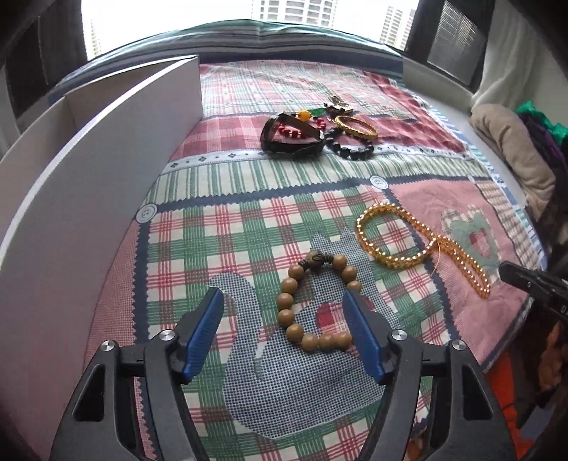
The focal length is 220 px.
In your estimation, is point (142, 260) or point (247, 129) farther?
point (247, 129)

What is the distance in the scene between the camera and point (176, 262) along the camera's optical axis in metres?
0.153

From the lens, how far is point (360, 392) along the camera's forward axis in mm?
113

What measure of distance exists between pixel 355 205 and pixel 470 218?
0.183 m

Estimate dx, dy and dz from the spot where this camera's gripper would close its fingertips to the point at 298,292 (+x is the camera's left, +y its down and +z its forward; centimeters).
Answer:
(-1.2, 0.6, 2.1)

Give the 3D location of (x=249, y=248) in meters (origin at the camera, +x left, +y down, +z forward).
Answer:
(0.025, 0.011, 0.169)

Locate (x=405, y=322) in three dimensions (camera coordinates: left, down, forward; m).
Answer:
(-0.096, 0.068, 0.140)

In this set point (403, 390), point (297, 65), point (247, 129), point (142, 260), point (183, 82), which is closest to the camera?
point (403, 390)

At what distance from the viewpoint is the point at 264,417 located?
0.325 feet

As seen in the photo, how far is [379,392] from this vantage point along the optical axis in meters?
0.112

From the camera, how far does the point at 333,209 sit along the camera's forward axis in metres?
0.198

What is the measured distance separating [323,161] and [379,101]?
1.015ft

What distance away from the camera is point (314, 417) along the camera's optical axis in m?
0.101

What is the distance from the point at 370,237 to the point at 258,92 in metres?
0.335

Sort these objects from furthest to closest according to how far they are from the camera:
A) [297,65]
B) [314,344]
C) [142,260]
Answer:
[297,65] > [142,260] > [314,344]

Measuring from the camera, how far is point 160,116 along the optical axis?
0.572 ft

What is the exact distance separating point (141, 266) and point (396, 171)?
0.292 metres

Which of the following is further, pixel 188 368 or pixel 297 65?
pixel 297 65

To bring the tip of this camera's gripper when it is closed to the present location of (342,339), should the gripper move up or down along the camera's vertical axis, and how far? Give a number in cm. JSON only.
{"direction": "down", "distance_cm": 3.3}

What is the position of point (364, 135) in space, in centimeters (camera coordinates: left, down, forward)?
(-11.1, -13.5, 26.0)

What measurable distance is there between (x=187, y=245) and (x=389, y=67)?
823 millimetres

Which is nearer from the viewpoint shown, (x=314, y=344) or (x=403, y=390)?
(x=403, y=390)

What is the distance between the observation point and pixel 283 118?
23.3cm

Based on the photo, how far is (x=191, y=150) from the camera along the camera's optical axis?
22.8 centimetres

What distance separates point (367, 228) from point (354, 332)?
116 millimetres

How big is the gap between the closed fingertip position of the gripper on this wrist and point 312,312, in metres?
0.032

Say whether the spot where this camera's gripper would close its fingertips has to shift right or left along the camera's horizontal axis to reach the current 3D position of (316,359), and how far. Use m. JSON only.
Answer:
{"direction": "right", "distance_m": 0.023}
